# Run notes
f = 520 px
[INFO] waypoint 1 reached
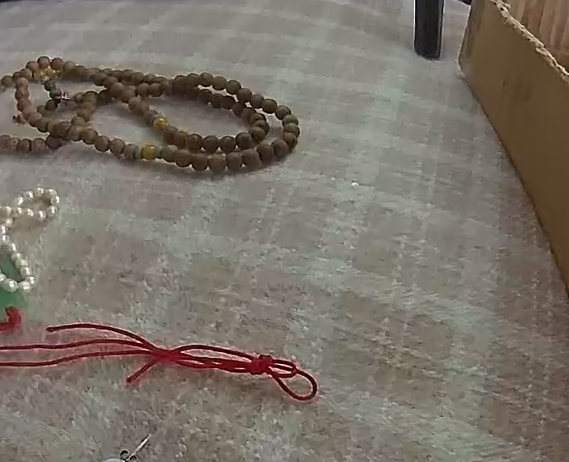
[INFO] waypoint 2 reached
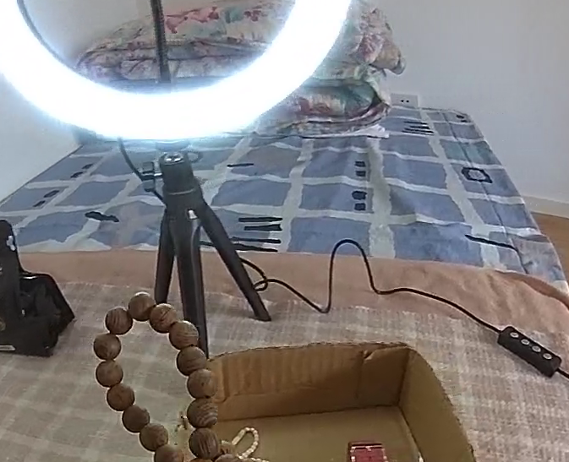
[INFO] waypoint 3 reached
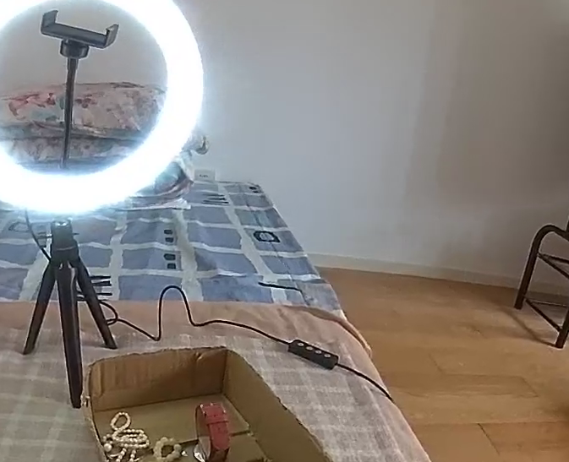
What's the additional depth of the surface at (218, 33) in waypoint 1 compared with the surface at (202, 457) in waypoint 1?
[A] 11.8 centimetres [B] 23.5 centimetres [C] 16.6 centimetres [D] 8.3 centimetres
C
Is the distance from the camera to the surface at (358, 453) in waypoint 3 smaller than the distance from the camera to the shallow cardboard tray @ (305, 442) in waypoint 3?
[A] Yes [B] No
B
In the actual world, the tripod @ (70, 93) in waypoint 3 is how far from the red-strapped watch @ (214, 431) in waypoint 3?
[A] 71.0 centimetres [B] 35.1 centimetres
B
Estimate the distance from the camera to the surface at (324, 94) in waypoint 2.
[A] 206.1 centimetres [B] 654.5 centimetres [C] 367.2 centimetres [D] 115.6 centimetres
D
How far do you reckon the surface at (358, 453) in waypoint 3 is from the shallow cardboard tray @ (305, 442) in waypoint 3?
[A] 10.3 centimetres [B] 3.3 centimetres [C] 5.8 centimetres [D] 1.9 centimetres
A
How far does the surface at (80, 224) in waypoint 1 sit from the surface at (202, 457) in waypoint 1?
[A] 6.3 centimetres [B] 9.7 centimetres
B
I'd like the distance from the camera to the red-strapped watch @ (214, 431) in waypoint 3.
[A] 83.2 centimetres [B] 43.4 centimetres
B
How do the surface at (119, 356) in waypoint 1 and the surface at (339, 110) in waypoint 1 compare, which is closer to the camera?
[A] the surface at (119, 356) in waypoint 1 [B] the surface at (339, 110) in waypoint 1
A
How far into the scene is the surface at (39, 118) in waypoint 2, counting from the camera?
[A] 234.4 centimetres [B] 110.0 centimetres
B
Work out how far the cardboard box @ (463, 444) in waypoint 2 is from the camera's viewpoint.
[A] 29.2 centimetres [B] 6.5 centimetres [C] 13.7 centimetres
A
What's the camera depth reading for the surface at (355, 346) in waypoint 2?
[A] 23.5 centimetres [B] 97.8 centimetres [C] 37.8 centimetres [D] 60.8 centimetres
C
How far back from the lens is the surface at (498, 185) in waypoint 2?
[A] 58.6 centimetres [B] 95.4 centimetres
B
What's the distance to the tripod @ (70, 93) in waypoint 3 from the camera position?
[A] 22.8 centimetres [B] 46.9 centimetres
B
